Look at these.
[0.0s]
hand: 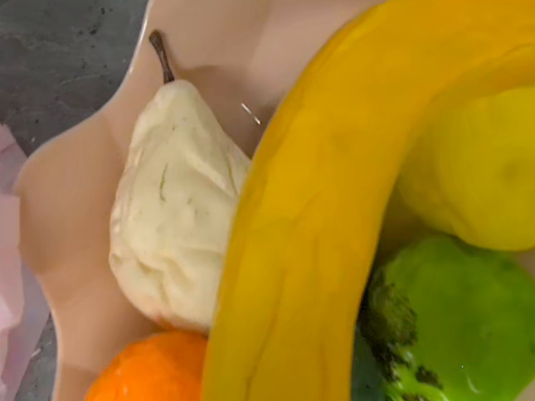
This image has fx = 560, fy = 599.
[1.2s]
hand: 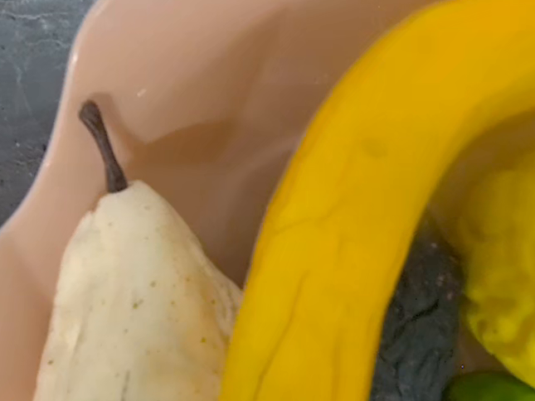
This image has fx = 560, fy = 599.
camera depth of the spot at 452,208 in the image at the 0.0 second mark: 19.8 centimetres
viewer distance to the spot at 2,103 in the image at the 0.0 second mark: 26.8 centimetres
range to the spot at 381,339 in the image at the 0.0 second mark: 20.0 centimetres
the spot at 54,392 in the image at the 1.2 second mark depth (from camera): 11.5 centimetres
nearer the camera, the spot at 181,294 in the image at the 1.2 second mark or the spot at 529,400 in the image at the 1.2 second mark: the spot at 181,294 in the image at the 1.2 second mark
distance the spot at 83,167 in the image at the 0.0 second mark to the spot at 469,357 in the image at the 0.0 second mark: 15.2 centimetres
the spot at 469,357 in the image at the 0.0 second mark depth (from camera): 18.4 centimetres
